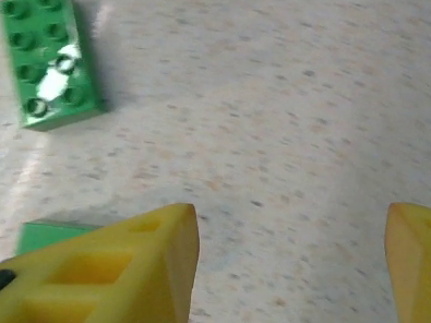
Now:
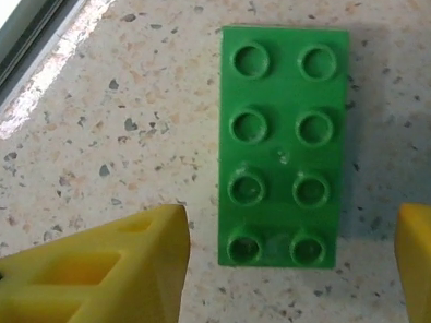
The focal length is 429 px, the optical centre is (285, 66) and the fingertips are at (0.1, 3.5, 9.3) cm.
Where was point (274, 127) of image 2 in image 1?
[36, 40]
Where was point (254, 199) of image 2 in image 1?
[31, 74]
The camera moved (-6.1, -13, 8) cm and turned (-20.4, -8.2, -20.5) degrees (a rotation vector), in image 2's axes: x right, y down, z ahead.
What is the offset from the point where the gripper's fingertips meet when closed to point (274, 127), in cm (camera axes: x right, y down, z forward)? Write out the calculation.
Match in image 1: (36, 40)
Lens distortion: small
Corrected for the turn = (36, 40) rotated by (20.4, 8.2, 20.5) degrees = (140, -196)
Shift in y = -196 − 127 = -323 px
Pixels from centre = -196 − 66 = -262 px
Depth = (focal length × move down − pixels from centre × move ahead) / shift = (429 × (-13) − (-262) × 8) / (-323) = (-5577 − (-2096)) / (-323) = -3481 / (-323) = 10.8 cm
Right of the camera = (x − centre x) × depth / focal length = (274 − 285) × 10.8 / 429 = -0.3 cm
Down from the camera = (y − centre y) × depth / focal length = (127 − 66) × 10.8 / 429 = 1.5 cm
From the fingertips = (right, down, depth) − fingertips = (-0.3, 1.5, 10.8) − (0.1, 3.5, 9.3) = (-0.4, -2.0, 1.5) cm
Between the fingers? no
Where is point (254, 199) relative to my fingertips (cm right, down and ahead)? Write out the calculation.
Match in image 1: (31, 74)
Lens distortion: small
Corrected for the turn = (31, 74) rotated by (20.4, 8.2, 20.5) degrees = (129, -160)
Shift in y = -160 − 199 = -359 px
Pixels from centre = -160 − 66 = -226 px
Depth = (focal length × move down − pixels from centre × move ahead) / shift = (429 × (-13) − (-226) × 8) / (-359) = (-5577 − (-1808)) / (-359) = -3769 / (-359) = 10.5 cm
Right of the camera = (x − centre x) × depth / focal length = (254 − 285) × 10.5 / 429 = -0.8 cm
Down from the camera = (y − centre y) × depth / focal length = (199 − 66) × 10.5 / 429 = 3.3 cm
From the fingertips = (right, down, depth) − fingertips = (-0.8, 3.3, 10.5) − (0.1, 3.5, 9.3) = (-0.9, -0.2, 1.2) cm
Between the fingers? maybe
